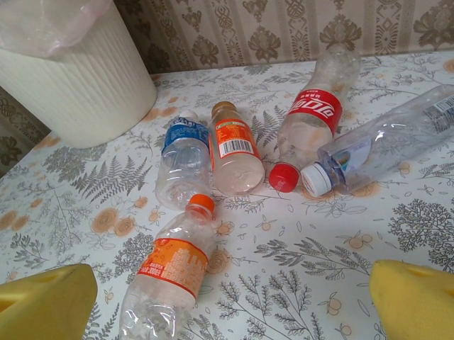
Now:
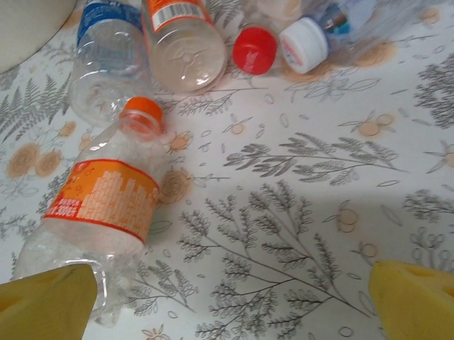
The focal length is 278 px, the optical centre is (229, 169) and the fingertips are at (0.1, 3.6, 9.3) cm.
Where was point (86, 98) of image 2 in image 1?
[166, 191]
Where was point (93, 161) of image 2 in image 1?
[171, 240]
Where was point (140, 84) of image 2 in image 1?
[201, 183]
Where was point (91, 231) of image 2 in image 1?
[169, 287]
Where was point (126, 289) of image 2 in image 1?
[177, 332]
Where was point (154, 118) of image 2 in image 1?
[209, 210]
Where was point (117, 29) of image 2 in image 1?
[192, 145]
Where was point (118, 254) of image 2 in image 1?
[182, 306]
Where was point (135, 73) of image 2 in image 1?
[199, 176]
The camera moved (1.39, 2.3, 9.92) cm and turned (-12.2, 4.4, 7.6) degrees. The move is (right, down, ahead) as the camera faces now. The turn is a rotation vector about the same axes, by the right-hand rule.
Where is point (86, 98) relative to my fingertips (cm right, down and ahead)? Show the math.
Same point in image 1: (166, 191)
Lens distortion: small
With the camera's turn undone = (166, 191) rotated by (12.2, -4.4, -7.6) degrees = (142, 141)
Parallax in x = 142 - 86 = 56 px
Pixels from centre = 142 - 229 = -87 px
Depth = (focal length * move right - pixels from centre * move ahead) / parallax = (278 * 1.39 - (-87) * 9.92) / 56 = (386.42 - (-863.04)) / 56 = 1249.46 / 56 = 22.3 cm
Right of the camera ~ -11.6 cm
Down from the camera ~ -5.8 cm
Offset = (right, down, depth) - fingertips = (-11.6, -5.8, 22.3) - (0.1, 3.6, 9.3) = (-11.7, -9.4, 13.0) cm
Between the fingers? no
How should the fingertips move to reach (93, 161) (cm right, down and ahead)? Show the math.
Same point in image 1: (171, 240)
Lens distortion: small
With the camera's turn undone = (171, 240) rotated by (12.2, -4.4, -7.6) degrees = (157, 188)
Parallax in x = 157 - 93 = 64 px
Pixels from centre = 157 - 229 = -72 px
Depth = (focal length * move right - pixels from centre * move ahead) / parallax = (278 * 1.39 - (-72) * 9.92) / 64 = (386.42 - (-714.24)) / 64 = 1100.66 / 64 = 17.2 cm
Right of the camera = (x - centre x) * depth / focal length = (93 - 229) * 17.2 / 278 = -8.4 cm
Down from the camera = (y - centre y) * depth / focal length = (161 - 169) * 17.2 / 278 = -0.5 cm
Offset = (right, down, depth) - fingertips = (-8.4, -0.5, 17.2) - (0.1, 3.6, 9.3) = (-8.5, -4.1, 7.9) cm
Between the fingers? no
